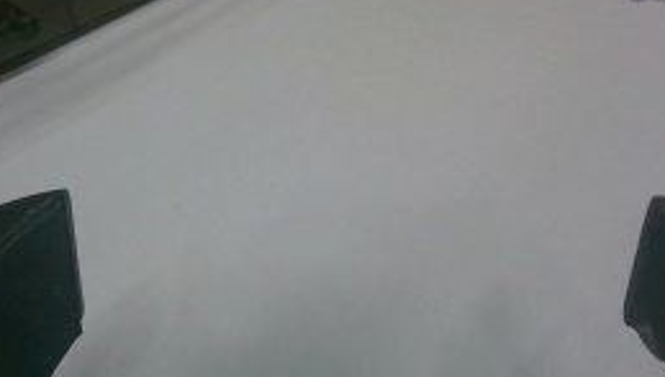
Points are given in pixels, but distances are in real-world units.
Judging from the image, how far is the point at (314,52) from the point at (232,303)? Roughly is fine.
Answer: 12 cm.
Work out which of the point at (11,124) and the point at (314,52) is closer to the camera.
Answer: The point at (11,124).
Figure out the depth difference between the point at (658,14) and the closer point at (594,137)
Roughly is fine.
Answer: 6 cm.
Of the point at (191,191) and the point at (232,303), which one is farther from the camera?
Answer: The point at (191,191).
